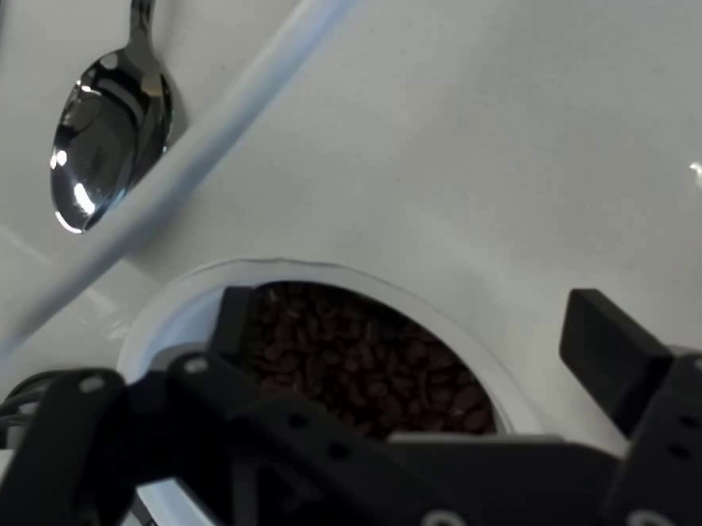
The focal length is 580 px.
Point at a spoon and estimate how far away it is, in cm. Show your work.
Pixel: (110, 132)
Edge pixels: (81, 75), (175, 126)
Apparent size = sqrt((175 - 81)^2 + (126 - 75)^2) = 107 px
Actual size ≈ 4.1 cm
Depth = focal length * actual size / apparent size = 580 * 4.1 / 107 = 22.2 cm
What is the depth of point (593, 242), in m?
0.19
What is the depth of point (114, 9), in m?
0.23
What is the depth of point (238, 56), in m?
0.21
